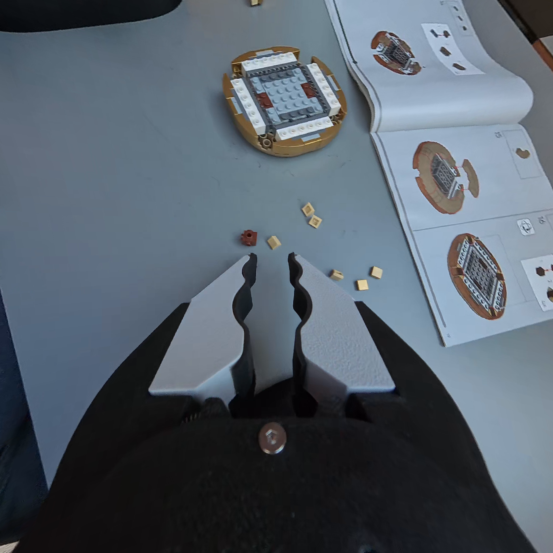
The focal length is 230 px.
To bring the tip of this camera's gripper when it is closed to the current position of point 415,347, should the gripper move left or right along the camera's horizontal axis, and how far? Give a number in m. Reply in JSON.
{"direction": "right", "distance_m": 0.107}

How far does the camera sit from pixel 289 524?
3.9 centimetres

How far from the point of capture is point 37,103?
0.586ft

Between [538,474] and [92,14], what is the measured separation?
50.0 cm

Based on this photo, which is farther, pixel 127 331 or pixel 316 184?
pixel 316 184

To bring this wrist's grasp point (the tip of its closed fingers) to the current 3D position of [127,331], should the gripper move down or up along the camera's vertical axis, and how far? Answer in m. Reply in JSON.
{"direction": "down", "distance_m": 0.049}

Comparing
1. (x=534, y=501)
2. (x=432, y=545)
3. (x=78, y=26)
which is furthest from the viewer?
(x=78, y=26)

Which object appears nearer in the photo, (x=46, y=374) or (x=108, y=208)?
(x=46, y=374)

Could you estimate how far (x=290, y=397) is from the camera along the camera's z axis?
0.459ft

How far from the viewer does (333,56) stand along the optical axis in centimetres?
23.4

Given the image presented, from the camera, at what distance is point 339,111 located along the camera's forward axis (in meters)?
0.203

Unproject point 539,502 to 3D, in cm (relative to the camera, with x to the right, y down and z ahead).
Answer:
(18.3, 15.7, 16.2)

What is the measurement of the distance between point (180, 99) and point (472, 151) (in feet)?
0.911

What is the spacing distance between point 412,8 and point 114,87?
0.338 metres

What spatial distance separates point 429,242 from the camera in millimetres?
199

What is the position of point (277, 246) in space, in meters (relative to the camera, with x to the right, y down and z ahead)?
(0.001, -0.023, 0.179)

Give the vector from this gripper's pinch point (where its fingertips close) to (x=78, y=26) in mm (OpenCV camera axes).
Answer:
(-167, -200, 45)

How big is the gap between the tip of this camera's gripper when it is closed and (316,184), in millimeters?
87

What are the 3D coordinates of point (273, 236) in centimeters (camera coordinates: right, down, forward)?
(-0.2, -3.0, 17.5)

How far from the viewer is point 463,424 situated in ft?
0.185

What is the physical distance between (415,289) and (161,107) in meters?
0.258

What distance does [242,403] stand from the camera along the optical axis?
0.146 m

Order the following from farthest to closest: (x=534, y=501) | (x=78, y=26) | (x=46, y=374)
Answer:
(x=78, y=26) > (x=534, y=501) > (x=46, y=374)

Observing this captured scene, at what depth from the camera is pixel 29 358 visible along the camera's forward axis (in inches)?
5.54

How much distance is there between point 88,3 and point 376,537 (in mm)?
352

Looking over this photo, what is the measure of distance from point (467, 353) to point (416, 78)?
0.258 metres

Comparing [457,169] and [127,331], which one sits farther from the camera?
[457,169]
